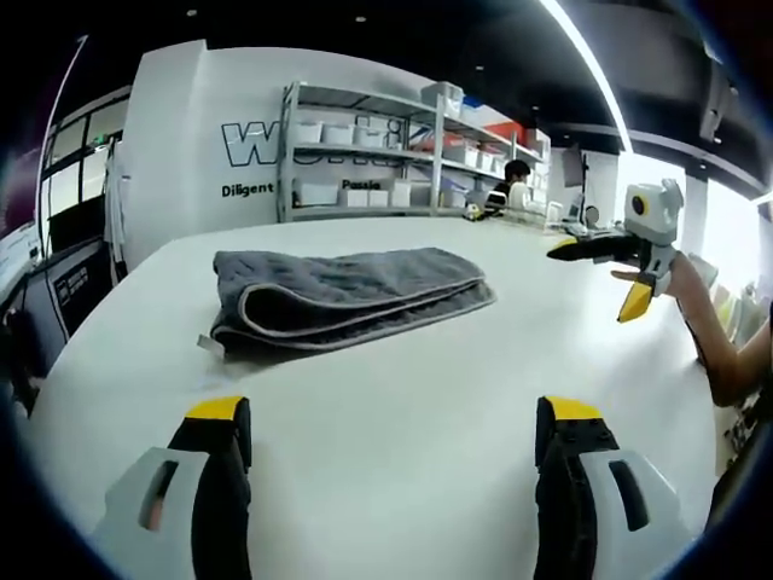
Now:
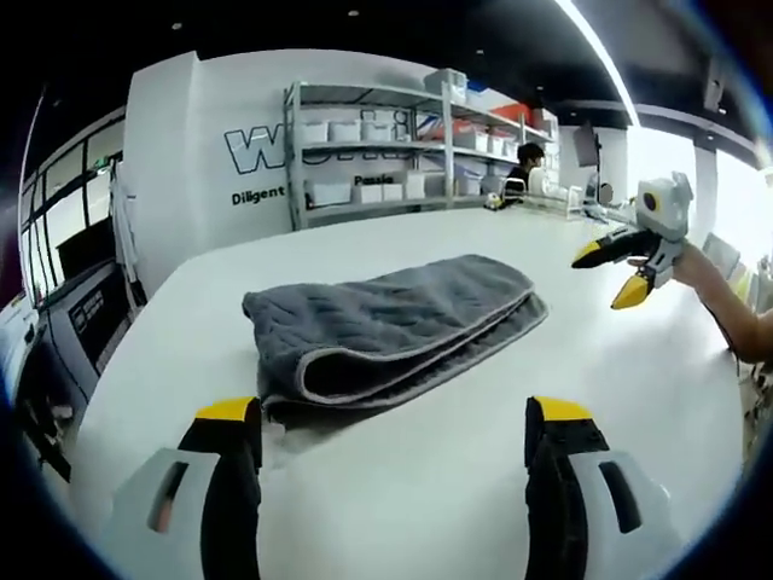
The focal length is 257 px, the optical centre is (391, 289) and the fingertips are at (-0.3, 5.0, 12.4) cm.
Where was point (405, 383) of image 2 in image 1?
[337, 332]
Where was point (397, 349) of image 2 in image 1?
[332, 301]
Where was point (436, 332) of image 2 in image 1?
[372, 296]
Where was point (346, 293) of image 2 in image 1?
[302, 261]
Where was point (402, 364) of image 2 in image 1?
[335, 314]
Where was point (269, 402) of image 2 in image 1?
[218, 332]
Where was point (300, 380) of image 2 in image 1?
[242, 307]
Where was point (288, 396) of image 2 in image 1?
[234, 327]
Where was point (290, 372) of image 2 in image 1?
[235, 301]
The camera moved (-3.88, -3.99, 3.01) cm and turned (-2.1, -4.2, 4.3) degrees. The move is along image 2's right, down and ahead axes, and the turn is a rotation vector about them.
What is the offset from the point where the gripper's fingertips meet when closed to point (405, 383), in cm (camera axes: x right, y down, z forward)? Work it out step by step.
In image 1: (337, 332)
Lens distortion: small
With the camera's turn undone = (337, 332) rotated by (2.1, 4.2, -4.3) degrees = (360, 325)
Disparity in y = 325 - 383 = -58 px
Pixels from centre = 325 - 289 = 36 px
Depth = (focal length · move down - pixels from centre · move ahead) / disparity = (257 · (-3.99) - 36 · 3.01) / (-58) = (-1025.43 - 108.36) / (-58) = -1133.79 / (-58) = 19.5 cm
Right of the camera ≈ 1.1 cm
Down from the camera ≈ 7.5 cm
From the fingertips = (right, down, depth) - fingertips = (1.1, 7.5, 19.5) - (-0.3, 5.0, 12.4) = (1.4, 2.5, 7.1) cm
Between the fingers? no
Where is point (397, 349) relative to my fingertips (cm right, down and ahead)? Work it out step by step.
In image 1: (332, 301)
Lens distortion: small
With the camera's turn undone = (332, 301) rotated by (2.1, 4.2, -4.3) degrees = (352, 295)
Disparity in y = 295 - 349 = -54 px
Pixels from centre = 295 - 289 = 6 px
Depth = (focal length · move down - pixels from centre · move ahead) / disparity = (257 · (-3.99) - 6 · 3.01) / (-54) = (-1025.43 - 18.06) / (-54) = -1043.49 / (-54) = 19.3 cm
Right of the camera ≈ 0.5 cm
Down from the camera ≈ 4.7 cm
From the fingertips = (right, down, depth) - fingertips = (0.5, 4.7, 19.3) - (-0.3, 5.0, 12.4) = (0.8, -0.3, 6.9) cm
Between the fingers? no
